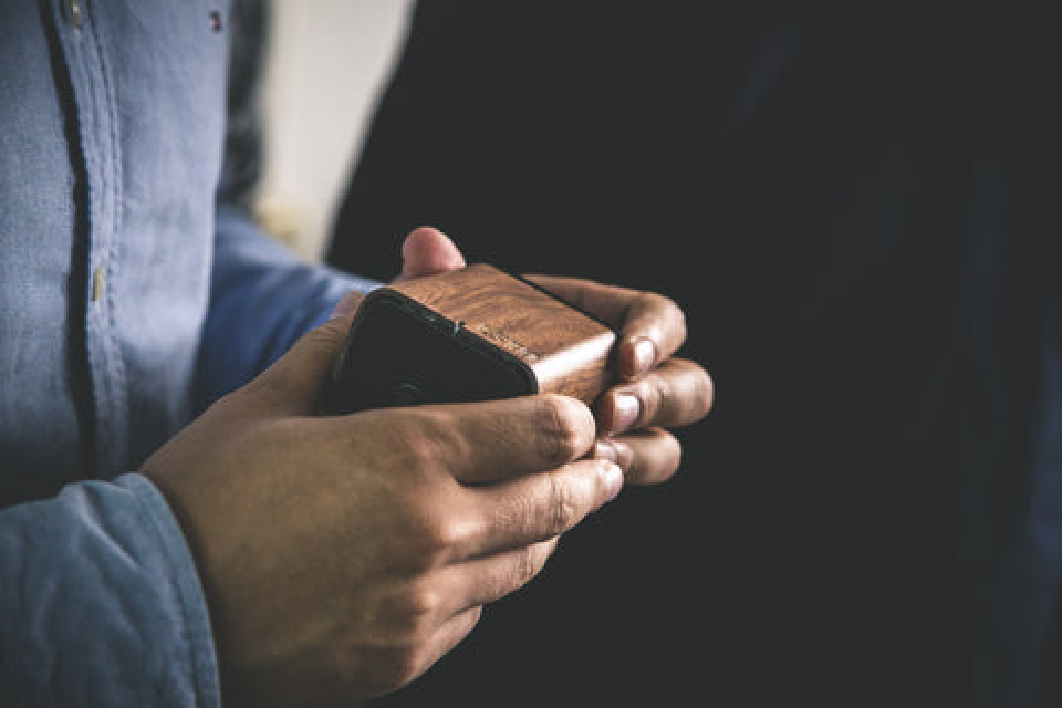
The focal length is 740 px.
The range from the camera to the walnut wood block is 24.7cm.
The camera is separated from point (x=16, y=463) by 25.9cm.
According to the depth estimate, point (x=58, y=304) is 26.2cm from the camera.
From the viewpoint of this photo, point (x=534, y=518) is 22.6cm away.
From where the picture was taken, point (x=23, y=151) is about 24.2cm away.
